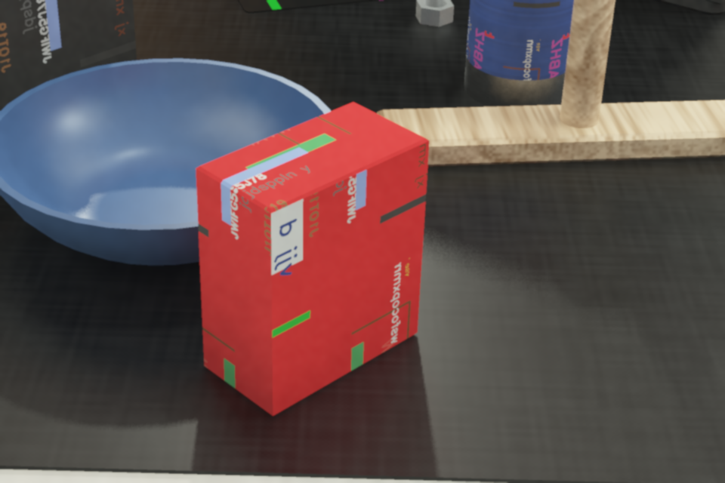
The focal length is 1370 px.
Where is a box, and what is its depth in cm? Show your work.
Location: (310, 253)
Edge pixels: (311, 120), (322, 386)
Size in pixels = √((322 − 311)² + (386 − 120)²) = 266 px
Physical size ≈ 8.1 cm
Depth = focal length × physical size ÷ size in pixels = 1370 × 8.1 ÷ 266 = 41.7 cm
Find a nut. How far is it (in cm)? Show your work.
Location: (434, 12)
Edge pixels: (416, 13), (452, 13)
Size in pixels = 452 − 416 = 36 px
Physical size ≈ 1.7 cm
Depth = focal length × physical size ÷ size in pixels = 1370 × 1.7 ÷ 36 = 64.7 cm
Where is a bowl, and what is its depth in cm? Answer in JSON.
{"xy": [135, 150], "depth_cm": 52.9}
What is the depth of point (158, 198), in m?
0.51
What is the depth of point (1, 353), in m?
0.43
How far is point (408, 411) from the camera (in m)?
0.41
